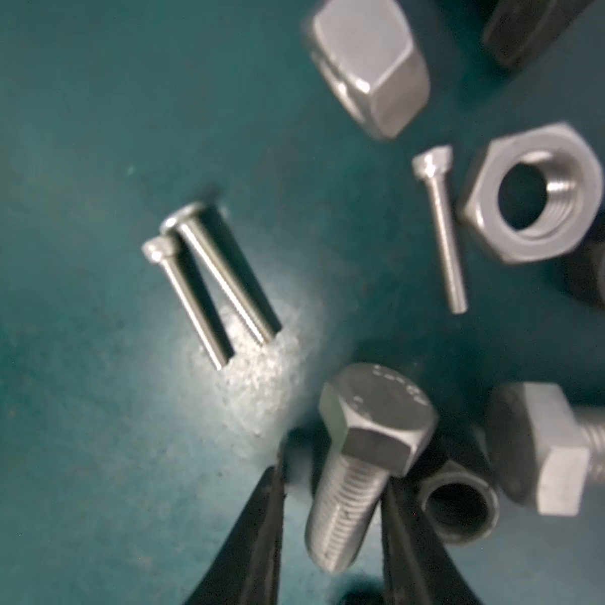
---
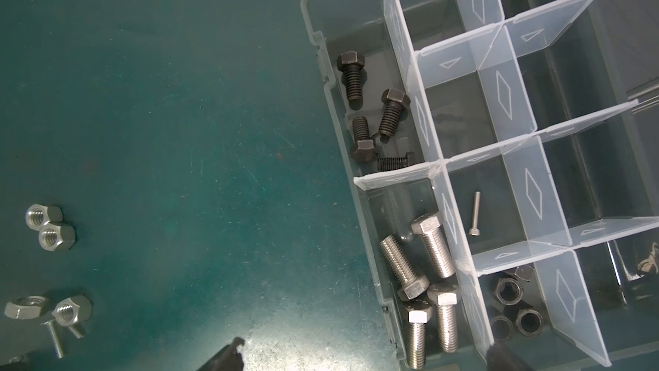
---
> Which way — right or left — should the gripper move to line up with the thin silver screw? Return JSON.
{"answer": "right"}
